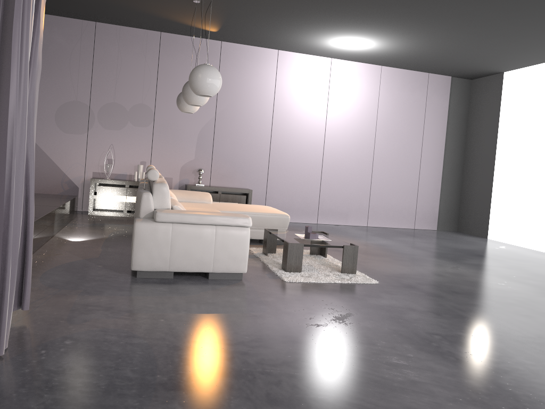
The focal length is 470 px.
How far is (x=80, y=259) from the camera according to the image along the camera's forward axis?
13.7ft

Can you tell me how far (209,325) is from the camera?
277 centimetres

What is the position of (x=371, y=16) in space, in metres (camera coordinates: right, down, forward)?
(1.28, -2.12, 6.08)

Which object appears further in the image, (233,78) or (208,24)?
(233,78)

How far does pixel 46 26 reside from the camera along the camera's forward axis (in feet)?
23.8

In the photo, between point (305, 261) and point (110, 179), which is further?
point (110, 179)

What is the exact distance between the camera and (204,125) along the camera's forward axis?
795 cm

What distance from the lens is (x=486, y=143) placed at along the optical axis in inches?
344

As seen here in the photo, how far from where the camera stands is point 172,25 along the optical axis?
7247 millimetres

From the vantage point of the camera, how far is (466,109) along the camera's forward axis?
365 inches

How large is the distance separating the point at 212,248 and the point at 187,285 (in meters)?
0.36

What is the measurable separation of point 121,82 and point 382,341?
6.23m

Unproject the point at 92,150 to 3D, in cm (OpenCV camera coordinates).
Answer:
(-286, -49, 751)

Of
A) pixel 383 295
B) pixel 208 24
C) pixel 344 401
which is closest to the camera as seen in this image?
pixel 344 401

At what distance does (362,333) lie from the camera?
2.86 metres

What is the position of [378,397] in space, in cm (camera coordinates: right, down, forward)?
(46, 94, 205)

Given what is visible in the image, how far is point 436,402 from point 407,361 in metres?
0.43

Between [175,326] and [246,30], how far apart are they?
5477 millimetres

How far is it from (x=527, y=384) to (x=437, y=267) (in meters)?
3.00

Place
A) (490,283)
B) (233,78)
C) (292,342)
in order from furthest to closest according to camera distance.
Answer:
(233,78), (490,283), (292,342)

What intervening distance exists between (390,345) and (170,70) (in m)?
6.23

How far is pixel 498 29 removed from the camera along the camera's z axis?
20.2 ft

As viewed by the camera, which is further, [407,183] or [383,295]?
[407,183]
